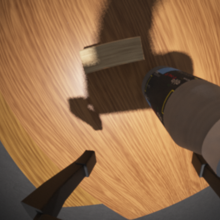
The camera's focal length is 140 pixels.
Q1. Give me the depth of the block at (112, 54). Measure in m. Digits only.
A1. 0.116

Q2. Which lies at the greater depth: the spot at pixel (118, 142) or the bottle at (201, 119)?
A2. spot at pixel (118, 142)

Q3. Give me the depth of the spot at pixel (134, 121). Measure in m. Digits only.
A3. 0.162

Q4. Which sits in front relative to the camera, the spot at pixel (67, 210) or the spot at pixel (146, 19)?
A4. spot at pixel (146, 19)

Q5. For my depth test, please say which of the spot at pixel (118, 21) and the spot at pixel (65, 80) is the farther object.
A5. spot at pixel (65, 80)

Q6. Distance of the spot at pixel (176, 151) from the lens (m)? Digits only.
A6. 0.183

